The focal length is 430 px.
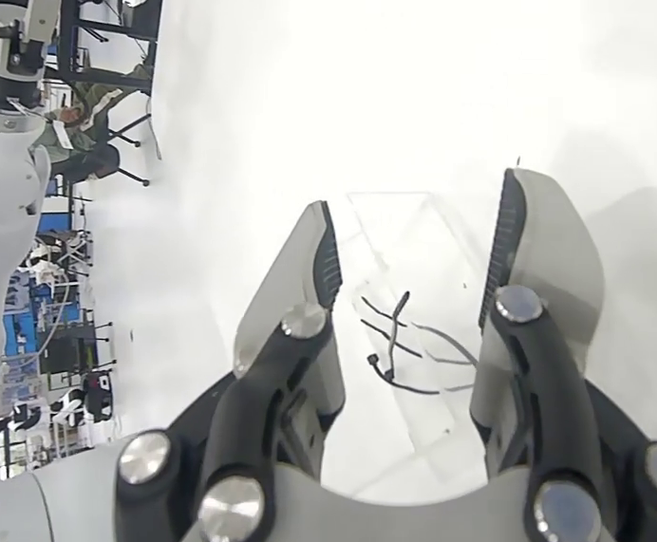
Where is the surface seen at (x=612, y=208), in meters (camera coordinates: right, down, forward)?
(0.089, -0.019, 0.117)

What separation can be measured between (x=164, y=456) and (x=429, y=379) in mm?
147

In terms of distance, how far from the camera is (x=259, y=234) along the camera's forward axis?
13.68 inches

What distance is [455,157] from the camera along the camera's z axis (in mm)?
172

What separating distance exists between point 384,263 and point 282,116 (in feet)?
0.488

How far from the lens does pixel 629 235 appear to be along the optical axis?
4.51 inches

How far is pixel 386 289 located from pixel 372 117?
0.091 meters

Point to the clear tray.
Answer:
(398, 202)

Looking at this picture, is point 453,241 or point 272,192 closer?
point 453,241

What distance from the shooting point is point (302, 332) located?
0.086m

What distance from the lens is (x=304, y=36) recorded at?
269 mm

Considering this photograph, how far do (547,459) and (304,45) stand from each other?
0.279m

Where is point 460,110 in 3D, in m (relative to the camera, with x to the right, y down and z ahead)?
(0.056, -0.068, 0.165)

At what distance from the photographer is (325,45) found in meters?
0.249

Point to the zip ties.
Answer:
(396, 336)

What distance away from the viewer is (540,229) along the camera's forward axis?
86 millimetres

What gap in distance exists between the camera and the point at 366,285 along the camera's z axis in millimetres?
238

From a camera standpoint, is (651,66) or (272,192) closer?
(651,66)

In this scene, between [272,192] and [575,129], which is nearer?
[575,129]
